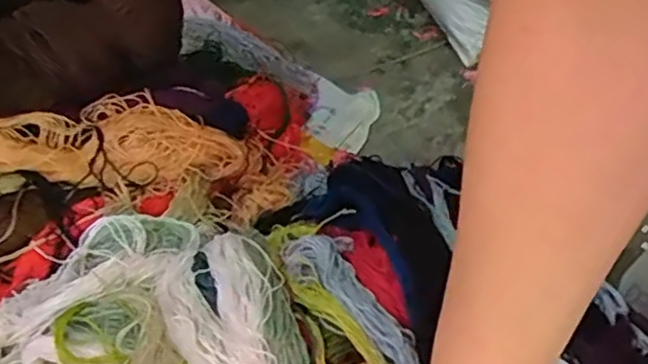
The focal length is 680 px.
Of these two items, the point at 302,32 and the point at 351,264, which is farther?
the point at 302,32

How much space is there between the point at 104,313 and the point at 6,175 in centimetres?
14.8

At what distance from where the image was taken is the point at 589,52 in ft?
0.899

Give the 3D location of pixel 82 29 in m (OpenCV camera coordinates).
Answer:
(-0.188, -0.119, 0.525)

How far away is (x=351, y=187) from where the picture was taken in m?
0.558

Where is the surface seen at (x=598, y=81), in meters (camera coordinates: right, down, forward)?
(0.112, -0.041, 0.278)

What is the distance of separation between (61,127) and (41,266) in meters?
0.111

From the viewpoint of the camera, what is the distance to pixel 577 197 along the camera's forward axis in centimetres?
29.1

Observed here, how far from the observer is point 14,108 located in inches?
20.26

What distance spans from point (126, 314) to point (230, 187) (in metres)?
0.165

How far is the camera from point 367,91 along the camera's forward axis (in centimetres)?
157.5

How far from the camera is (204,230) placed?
0.545 metres

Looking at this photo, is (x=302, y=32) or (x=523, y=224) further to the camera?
(x=302, y=32)

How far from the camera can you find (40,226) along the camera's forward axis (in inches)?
19.94

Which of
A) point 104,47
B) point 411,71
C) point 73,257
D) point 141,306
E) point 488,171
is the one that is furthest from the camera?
point 411,71

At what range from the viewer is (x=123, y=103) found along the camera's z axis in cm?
54.9

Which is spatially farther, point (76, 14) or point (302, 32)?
point (302, 32)

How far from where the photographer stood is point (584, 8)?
268 millimetres

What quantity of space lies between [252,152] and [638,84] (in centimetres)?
38.2

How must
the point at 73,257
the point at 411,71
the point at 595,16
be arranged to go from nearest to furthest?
the point at 595,16 < the point at 73,257 < the point at 411,71

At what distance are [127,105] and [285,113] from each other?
0.506ft

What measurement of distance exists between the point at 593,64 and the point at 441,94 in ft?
4.270

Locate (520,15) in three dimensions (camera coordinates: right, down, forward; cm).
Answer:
(8.1, -6.8, 27.9)
